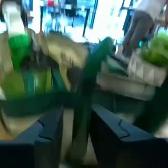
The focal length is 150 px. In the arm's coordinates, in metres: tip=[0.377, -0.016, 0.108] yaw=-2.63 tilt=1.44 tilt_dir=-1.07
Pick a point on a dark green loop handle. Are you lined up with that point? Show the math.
Dark green loop handle: pixel (83, 101)
Spot straight below the gripper: (77, 109)
Error right in the image ≈ 0.001 m
Error up in the image ≈ -0.009 m, after correcting for the viewing angle (in raw pixels, the point is above the landing spot)
Image right, in the arm's axes = (cos(yaw), sin(yaw)) = (cos(-2.63), sin(-2.63)) = (-0.872, -0.490)
Image up, in the arm's axes = (-sin(yaw), cos(yaw)) = (0.490, -0.872)
Move = error right * image right + error up * image up = 0.001 * (-0.872, -0.490) + (-0.009) * (0.490, -0.872) = (-0.005, 0.007) m
Target = tip + move = (0.377, -0.016) + (-0.005, 0.007) = (0.372, -0.009) m
Length of the move = sqrt((-0.005)^2 + 0.007^2) = 0.009 m
Lined up (within 0.02 m)? 0.009 < 0.02, so yes
